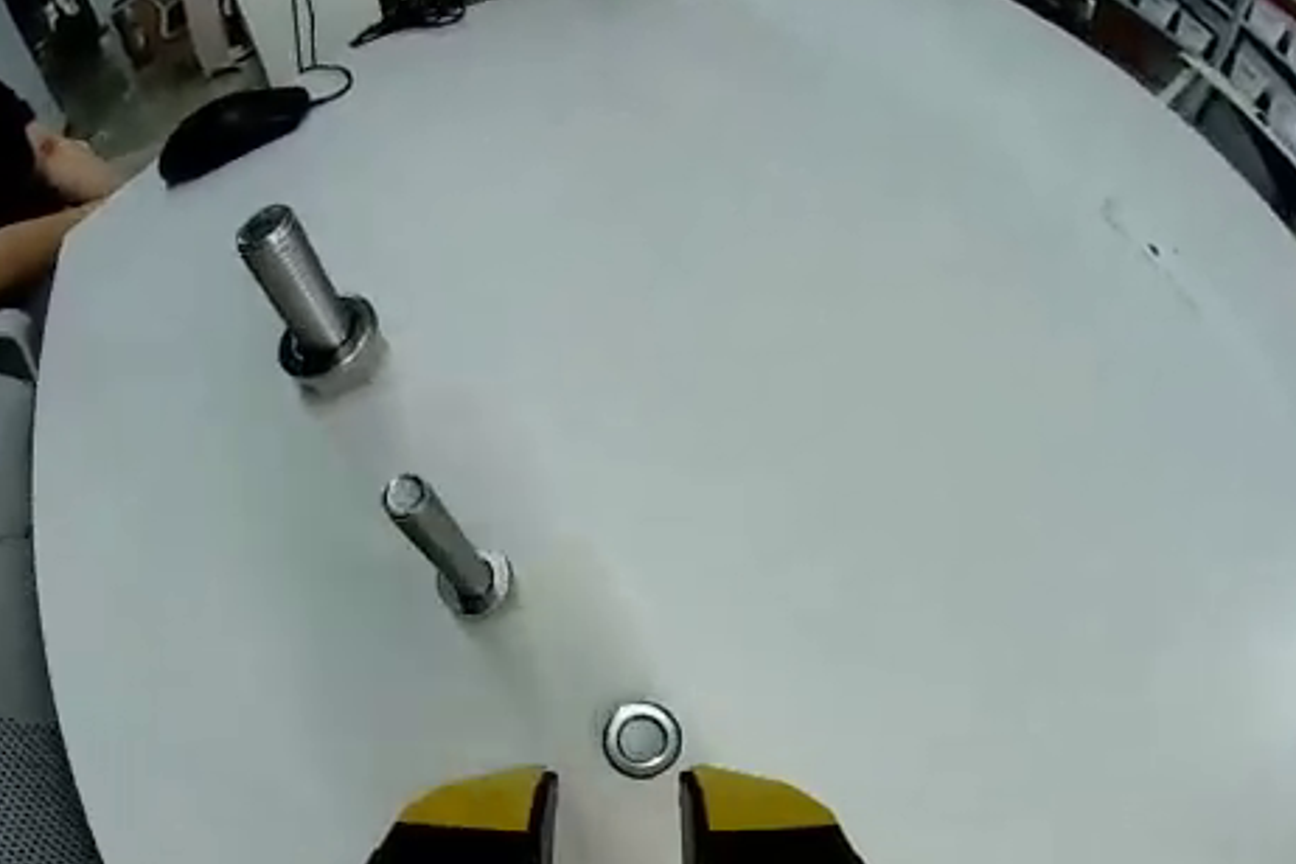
Considering only the image's vertical axis, to reach the thicker bolt, which way does the washer need to move?
up
If the fingers spread to 0.8 cm, is the washer too wide for them?
yes
Which horizontal direction does the washer take toward the slim threaded stud in this image, right or left?
left
From the slim threaded stud, is the washer down or up in the frame?
down
In the camera view, which way is the washer from the thicker bolt: left or right?
right
